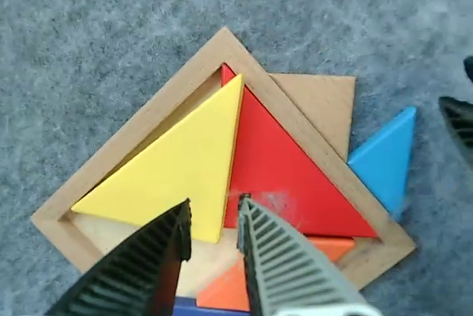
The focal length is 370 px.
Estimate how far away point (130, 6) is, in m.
0.154
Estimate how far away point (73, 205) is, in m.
0.164
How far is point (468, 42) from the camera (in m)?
0.146
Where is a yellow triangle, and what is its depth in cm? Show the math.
Position in the image: (187, 164)
Edge pixels: (155, 141), (221, 225)
Size in the image = √((221 − 155)² + (225 − 141)²) = 107 px
True size ≈ 4.5 cm
Distance from the camera = focal length × true size / size in the image = 370 × 4.5 / 107 = 15.6 cm
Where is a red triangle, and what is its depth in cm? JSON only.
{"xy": [272, 169], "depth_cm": 15.2}
